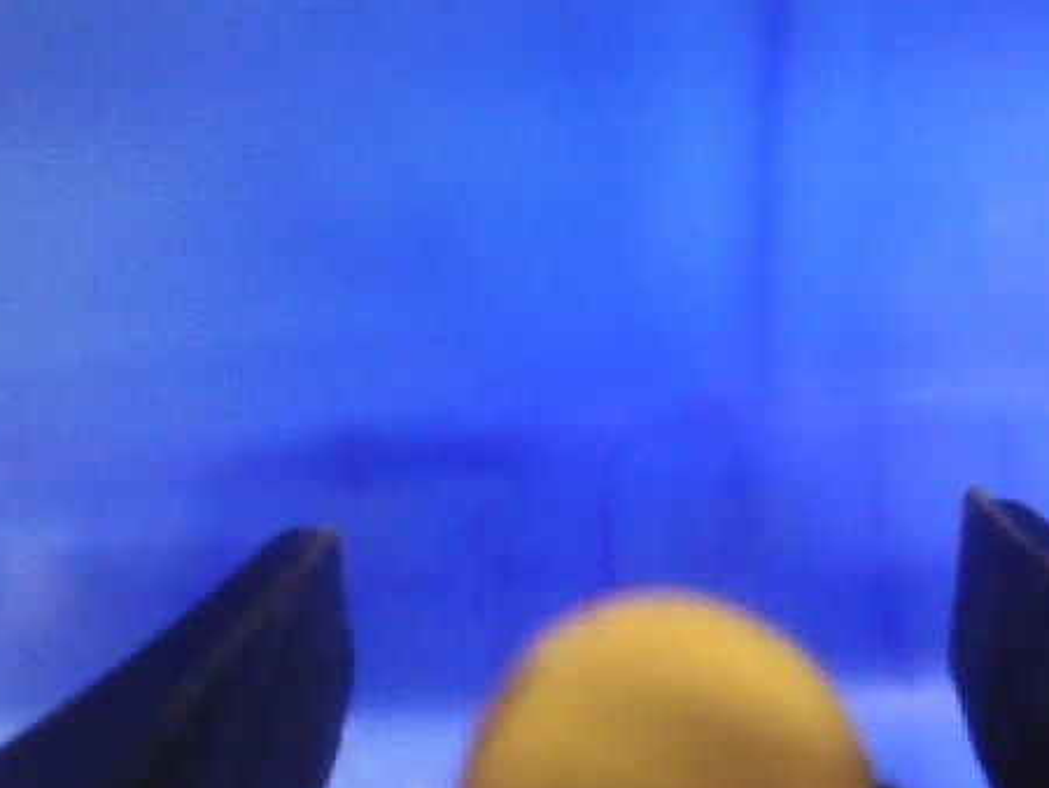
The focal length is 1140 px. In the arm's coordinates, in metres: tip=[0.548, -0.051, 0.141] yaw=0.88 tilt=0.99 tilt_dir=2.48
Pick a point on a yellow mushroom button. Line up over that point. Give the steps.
Yellow mushroom button: pixel (663, 737)
Going straight down, the gripper lands at: (656, 601)
Offset right in the picture: about 0.001 m
Offset up in the picture: about -0.015 m
Picture right, in the arm's axes = (cos(yaw), sin(yaw)) = (cos(0.88), sin(0.88)) = (0.637, 0.771)
Picture up, in the arm's axes = (-sin(yaw), cos(yaw)) = (-0.771, 0.637)
Move = offset right * picture right + offset up * picture up = 0.001 * (0.637, 0.771) + (-0.015) * (-0.771, 0.637) = (0.012, -0.009) m
Goal = tip + move = (0.548, -0.051) + (0.012, -0.009) = (0.560, -0.060) m
Length of the move = sqrt(0.012^2 + (-0.009)^2) = 0.015 m
Lined up before moving (within 0.02 m)? 0.015 < 0.02, so yes
